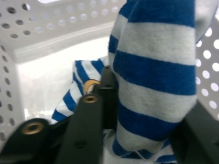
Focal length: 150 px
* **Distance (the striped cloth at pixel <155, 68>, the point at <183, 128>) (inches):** 1.2
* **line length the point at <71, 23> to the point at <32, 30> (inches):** 1.9
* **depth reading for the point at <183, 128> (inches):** 2.4
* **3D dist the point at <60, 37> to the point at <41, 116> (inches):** 4.2
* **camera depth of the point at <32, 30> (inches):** 7.4
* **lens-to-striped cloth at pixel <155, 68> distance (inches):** 2.1
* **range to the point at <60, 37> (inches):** 8.2
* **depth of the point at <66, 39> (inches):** 8.3
